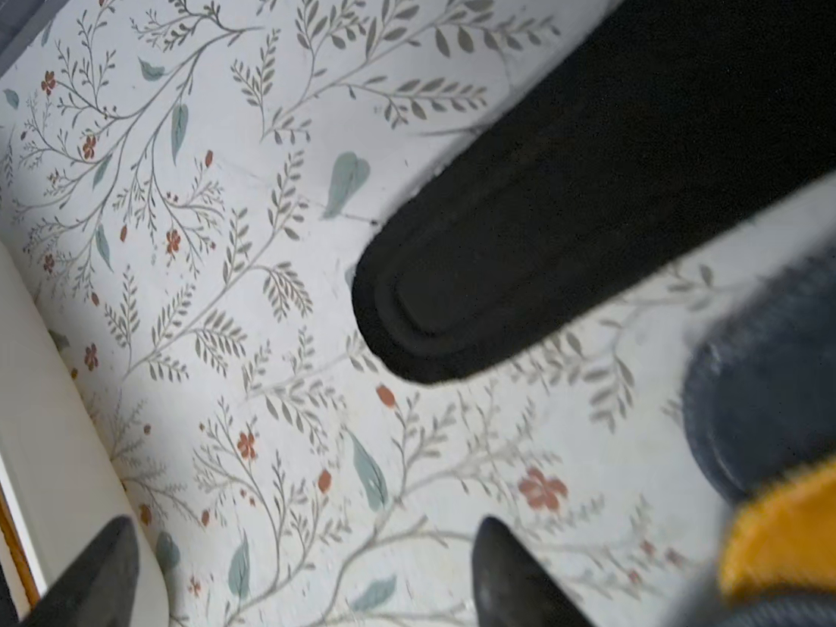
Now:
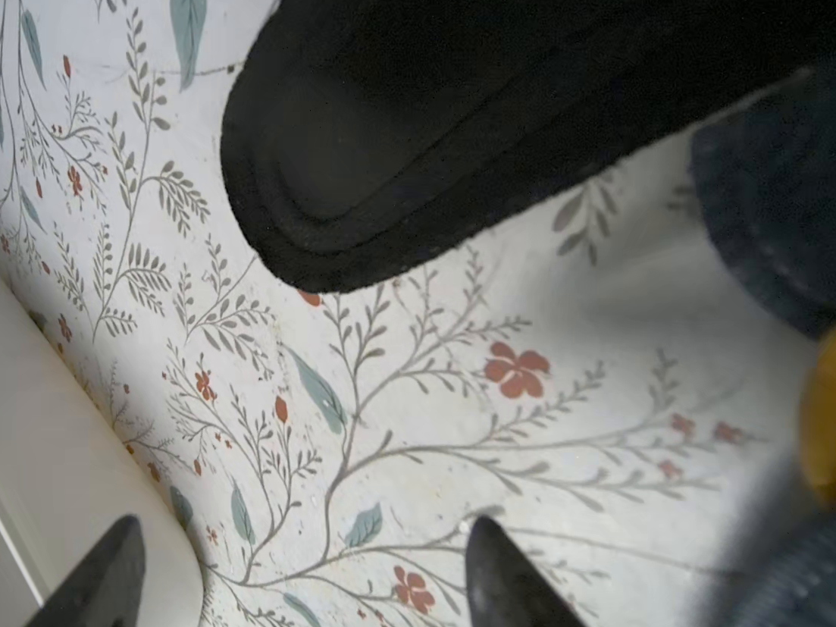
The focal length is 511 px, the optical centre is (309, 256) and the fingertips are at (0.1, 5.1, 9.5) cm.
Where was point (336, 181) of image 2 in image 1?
[442, 306]
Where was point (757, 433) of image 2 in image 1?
[692, 560]
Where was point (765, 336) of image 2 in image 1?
[707, 500]
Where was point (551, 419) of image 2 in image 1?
[560, 529]
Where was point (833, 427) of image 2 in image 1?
[739, 560]
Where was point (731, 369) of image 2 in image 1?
[683, 517]
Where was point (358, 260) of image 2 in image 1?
[447, 364]
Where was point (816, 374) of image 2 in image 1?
[732, 528]
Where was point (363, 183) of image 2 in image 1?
[462, 309]
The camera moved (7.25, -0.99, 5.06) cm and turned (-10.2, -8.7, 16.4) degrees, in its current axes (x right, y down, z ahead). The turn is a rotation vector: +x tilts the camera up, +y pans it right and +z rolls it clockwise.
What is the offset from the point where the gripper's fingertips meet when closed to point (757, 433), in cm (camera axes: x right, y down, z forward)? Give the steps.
In image 1: (692, 560)
Lens distortion: small
Corrected for the turn = (692, 560) rotated by (10.2, 8.7, -16.4) degrees = (861, 347)
Parallax in x = 861 - 757 = 104 px
Pixels from centre = 861 - 309 = 552 px
Depth = (focal length * move right - pixels from centre * move ahead) / parallax = (511 * 7.25 - 552 * 5.06) / 104 = (3704.75 - 2793.12) / 104 = 911.63 / 104 = 8.8 cm
Right of the camera ~ 7.7 cm
Down from the camera ~ 2.8 cm
Offset = (right, down, depth) - fingertips = (7.7, 2.8, 8.8) - (0.1, 5.1, 9.5) = (7.6, -2.3, -0.7) cm
Between the fingers? no
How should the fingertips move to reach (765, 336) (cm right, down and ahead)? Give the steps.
In image 1: (707, 500)
Lens distortion: small
Corrected for the turn = (707, 500) rotated by (10.2, 8.7, -16.4) degrees = (871, 283)
Parallax in x = 871 - 765 = 106 px
Pixels from centre = 871 - 309 = 562 px
Depth = (focal length * move right - pixels from centre * move ahead) / parallax = (511 * 7.25 - 562 * 5.06) / 106 = (3704.75 - 2843.72) / 106 = 861.03 / 106 = 8.1 cm
Right of the camera = (x - centre x) * depth / focal length = (765 - 309) * 8.1 / 511 = 7.2 cm
Down from the camera = (y - centre y) * depth / focal length = (336 - 256) * 8.1 / 511 = 1.3 cm
Offset = (right, down, depth) - fingertips = (7.2, 1.3, 8.1) - (0.1, 5.1, 9.5) = (7.1, -3.8, -1.4) cm
Between the fingers? no
